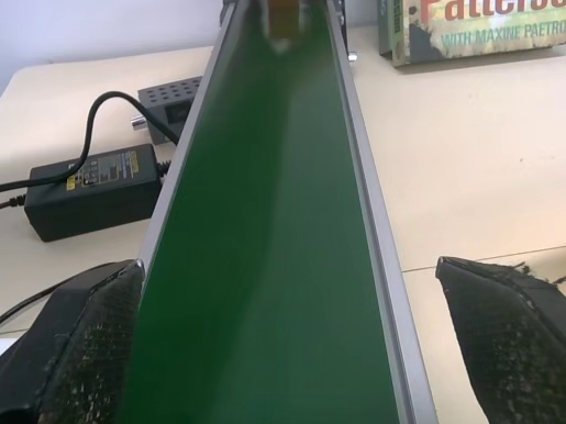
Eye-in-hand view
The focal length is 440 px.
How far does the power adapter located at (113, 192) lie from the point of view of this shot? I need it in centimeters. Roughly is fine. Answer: about 30 centimeters
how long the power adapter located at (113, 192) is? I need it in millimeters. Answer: about 92 millimeters
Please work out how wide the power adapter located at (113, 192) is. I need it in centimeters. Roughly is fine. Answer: about 5 centimeters
